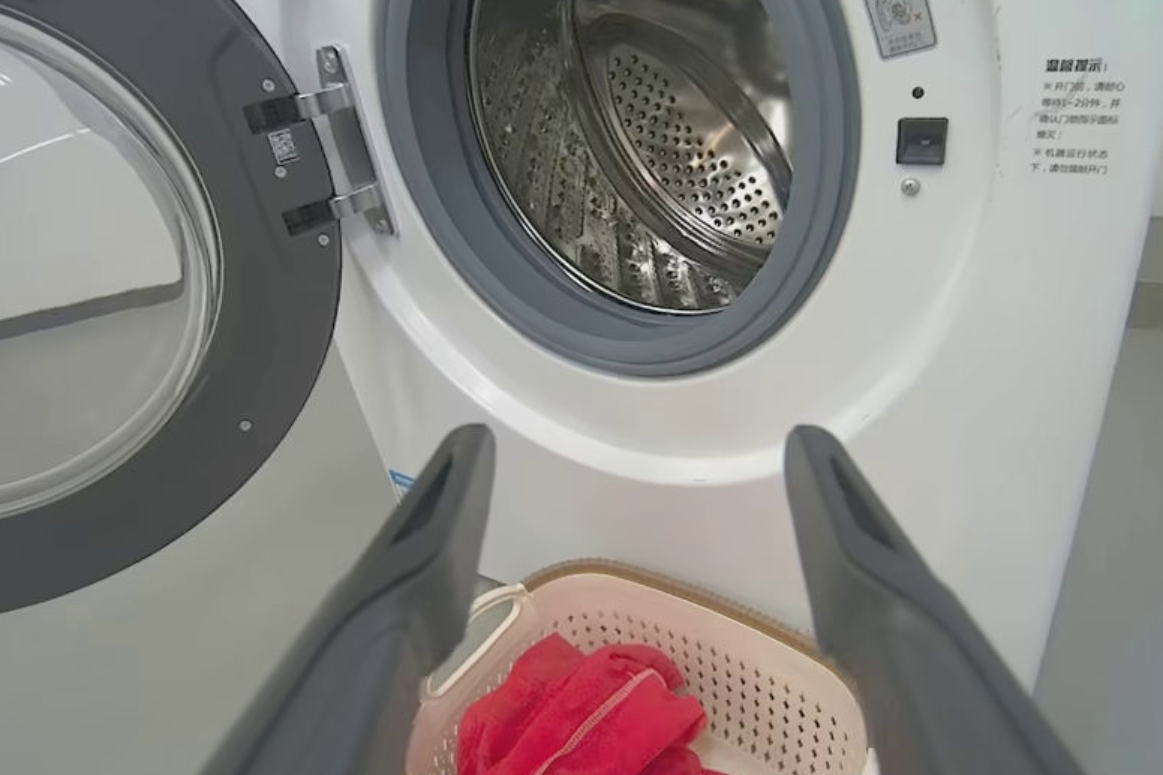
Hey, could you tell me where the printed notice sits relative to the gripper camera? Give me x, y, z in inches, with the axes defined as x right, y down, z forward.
(7.0, -3.5, 11.0)
